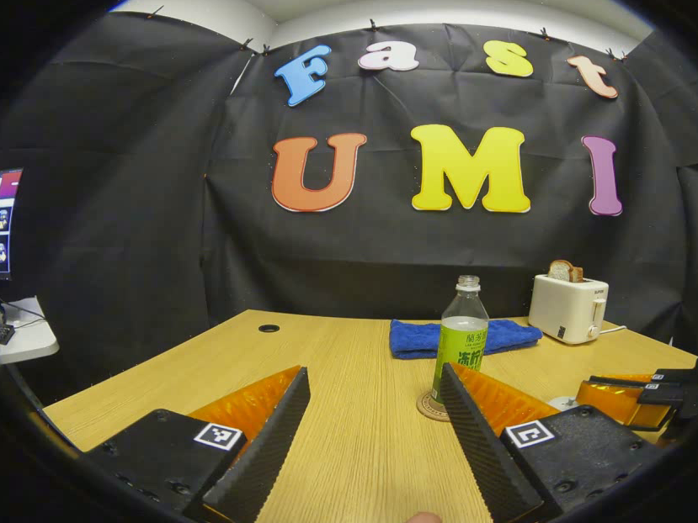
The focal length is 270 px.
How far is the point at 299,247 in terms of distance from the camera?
741 mm

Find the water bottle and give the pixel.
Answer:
(461, 345)

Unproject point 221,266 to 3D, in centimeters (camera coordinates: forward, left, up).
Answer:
(80.9, 41.8, -2.1)

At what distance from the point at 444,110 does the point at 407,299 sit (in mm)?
634

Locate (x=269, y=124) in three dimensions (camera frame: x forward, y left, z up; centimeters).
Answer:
(78.7, 28.6, 52.9)

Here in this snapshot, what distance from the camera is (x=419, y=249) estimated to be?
0.662 m

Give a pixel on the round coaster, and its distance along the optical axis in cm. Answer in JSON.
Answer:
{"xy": [427, 408], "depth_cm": 28.3}

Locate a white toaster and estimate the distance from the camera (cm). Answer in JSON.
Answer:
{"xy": [568, 309], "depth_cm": 42.5}

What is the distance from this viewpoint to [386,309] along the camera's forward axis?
703 mm

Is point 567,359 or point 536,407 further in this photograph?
point 567,359

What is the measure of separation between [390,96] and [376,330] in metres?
0.780

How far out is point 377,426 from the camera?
0.847 feet

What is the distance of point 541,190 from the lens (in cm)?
58.8

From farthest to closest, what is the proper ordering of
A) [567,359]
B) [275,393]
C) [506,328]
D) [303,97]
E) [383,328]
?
[303,97] > [383,328] > [506,328] > [567,359] > [275,393]

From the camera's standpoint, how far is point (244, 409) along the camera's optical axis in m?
0.093

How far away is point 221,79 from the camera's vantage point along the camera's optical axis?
74.6cm

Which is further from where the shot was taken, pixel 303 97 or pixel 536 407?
pixel 303 97

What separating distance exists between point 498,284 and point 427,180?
1.216 feet

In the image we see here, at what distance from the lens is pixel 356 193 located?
0.709m

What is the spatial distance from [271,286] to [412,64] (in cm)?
96.1
